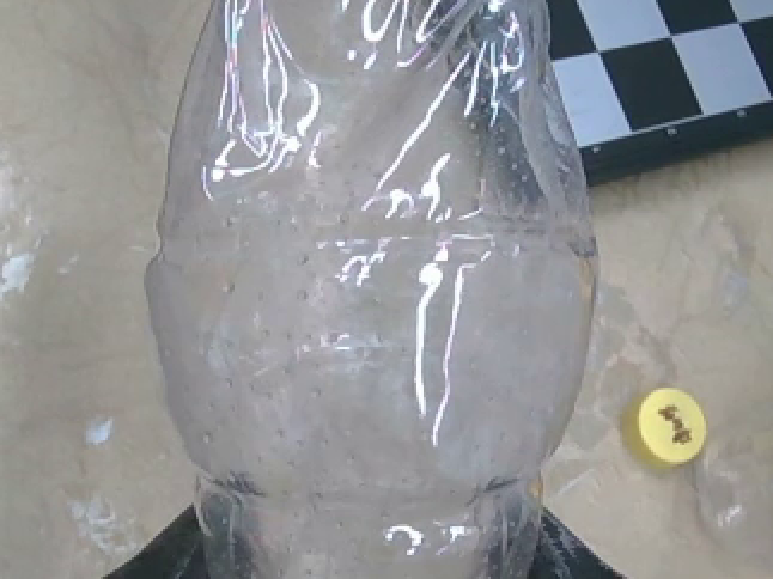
- What's the spatial distance between the yellow cap @ <664, 429> and the checkerboard @ <723, 17> in cm? Answer in JSON.
- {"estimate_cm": 17.7}
- Planning a pinch grasp on the yellow cap: how wide is it in cm? Answer in JSON.
- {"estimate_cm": 3.1}
- Okay, the yellow cap versus the bottle @ <372, 273>: which one's closer to the camera? Answer in JSON.
- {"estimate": "bottle"}
